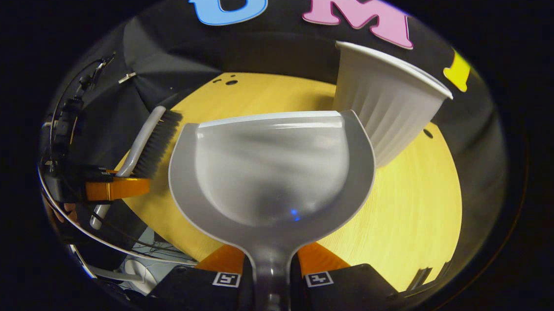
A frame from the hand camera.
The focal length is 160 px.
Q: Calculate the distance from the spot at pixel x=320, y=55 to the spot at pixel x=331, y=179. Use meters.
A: ~0.585 meters
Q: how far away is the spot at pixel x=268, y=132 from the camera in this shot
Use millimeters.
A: ~161 millimeters
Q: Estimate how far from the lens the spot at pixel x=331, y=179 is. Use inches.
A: ~5.8 inches
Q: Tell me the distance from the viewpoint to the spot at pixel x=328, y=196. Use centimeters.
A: ~14.0 centimeters
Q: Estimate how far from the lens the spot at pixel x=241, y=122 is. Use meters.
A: ~0.160 meters
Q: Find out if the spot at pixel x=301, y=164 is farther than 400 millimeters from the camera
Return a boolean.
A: False
